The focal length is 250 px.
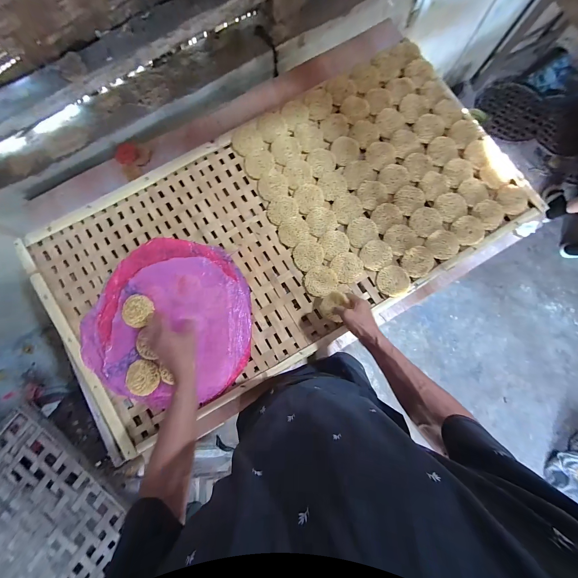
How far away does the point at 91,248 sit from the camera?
640mm

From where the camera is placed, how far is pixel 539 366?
1.250 meters

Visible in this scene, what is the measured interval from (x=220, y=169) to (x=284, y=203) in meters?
0.196

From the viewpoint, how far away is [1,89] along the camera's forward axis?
0.562m

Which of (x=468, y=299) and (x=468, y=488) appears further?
(x=468, y=299)

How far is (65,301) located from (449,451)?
32.75 inches

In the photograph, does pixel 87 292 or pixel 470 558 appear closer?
pixel 470 558

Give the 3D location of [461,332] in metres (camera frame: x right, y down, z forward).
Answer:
(0.891, 0.225, 1.299)

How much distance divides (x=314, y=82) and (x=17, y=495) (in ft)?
4.503

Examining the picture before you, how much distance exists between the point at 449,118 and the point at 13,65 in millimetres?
1029

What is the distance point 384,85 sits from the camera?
26.72 inches

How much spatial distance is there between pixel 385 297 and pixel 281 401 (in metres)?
0.365

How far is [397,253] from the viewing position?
0.628 metres

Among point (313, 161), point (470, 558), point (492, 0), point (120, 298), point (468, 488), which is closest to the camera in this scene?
point (470, 558)

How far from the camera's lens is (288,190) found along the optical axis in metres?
0.662

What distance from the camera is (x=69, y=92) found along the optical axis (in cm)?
58.7

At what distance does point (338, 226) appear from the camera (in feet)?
2.134

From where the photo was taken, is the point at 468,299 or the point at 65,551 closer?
the point at 65,551

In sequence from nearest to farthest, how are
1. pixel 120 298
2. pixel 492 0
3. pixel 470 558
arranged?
pixel 470 558, pixel 120 298, pixel 492 0

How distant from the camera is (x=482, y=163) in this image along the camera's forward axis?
0.647m

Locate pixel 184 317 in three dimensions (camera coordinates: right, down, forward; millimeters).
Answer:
(-248, 69, 597)

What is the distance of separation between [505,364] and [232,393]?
1.409 m

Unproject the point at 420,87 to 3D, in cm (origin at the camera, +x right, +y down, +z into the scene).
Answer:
(34.9, -53.6, 66.9)
